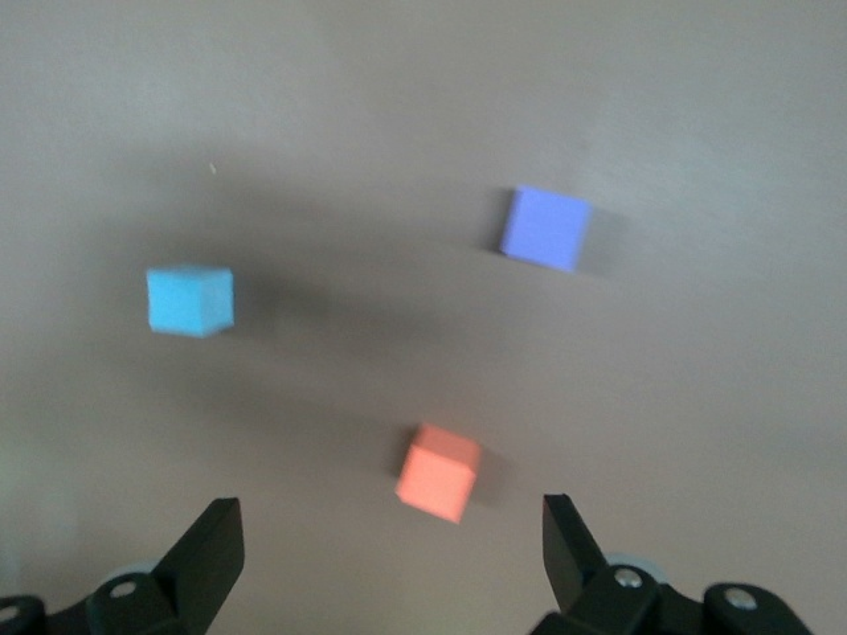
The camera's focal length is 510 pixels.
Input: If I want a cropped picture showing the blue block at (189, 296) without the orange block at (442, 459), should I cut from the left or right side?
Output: right
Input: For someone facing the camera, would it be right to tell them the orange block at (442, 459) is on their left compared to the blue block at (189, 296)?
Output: yes
